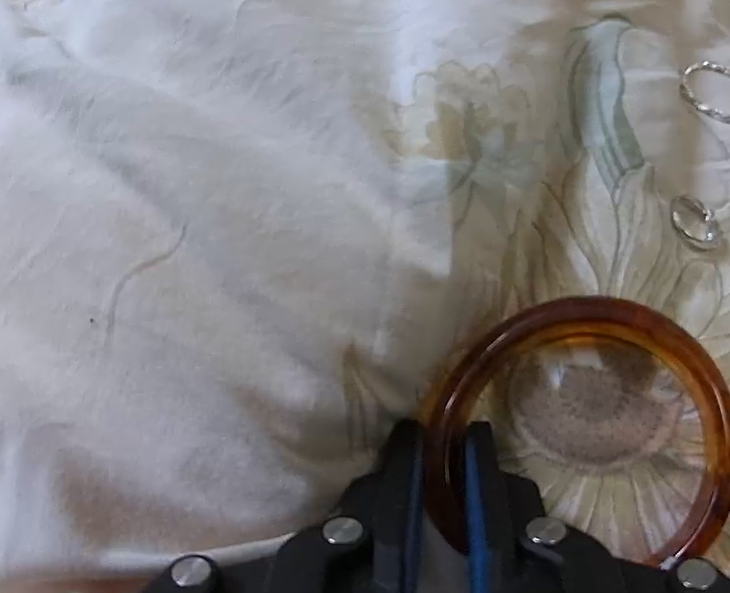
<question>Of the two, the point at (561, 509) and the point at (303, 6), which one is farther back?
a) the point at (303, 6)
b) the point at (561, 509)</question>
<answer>a</answer>
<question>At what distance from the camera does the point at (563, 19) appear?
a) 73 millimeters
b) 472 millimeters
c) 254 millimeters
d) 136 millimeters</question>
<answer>d</answer>
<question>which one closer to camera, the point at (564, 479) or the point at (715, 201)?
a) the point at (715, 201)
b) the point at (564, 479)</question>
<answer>b</answer>
